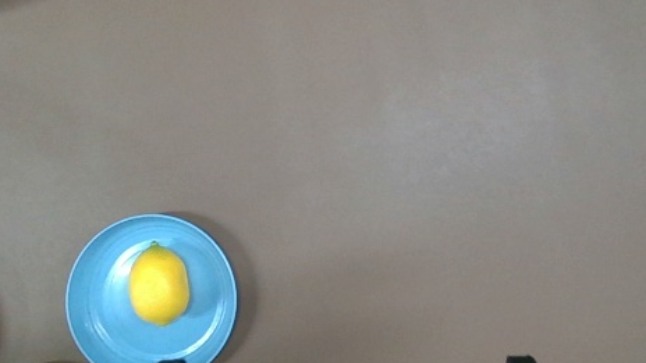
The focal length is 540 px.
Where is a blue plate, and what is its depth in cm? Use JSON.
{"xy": [117, 341], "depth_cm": 63.0}
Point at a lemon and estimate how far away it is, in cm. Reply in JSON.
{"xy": [156, 281], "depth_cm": 58.0}
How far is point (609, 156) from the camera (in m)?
0.646
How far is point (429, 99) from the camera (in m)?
0.651
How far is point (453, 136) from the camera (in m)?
0.648
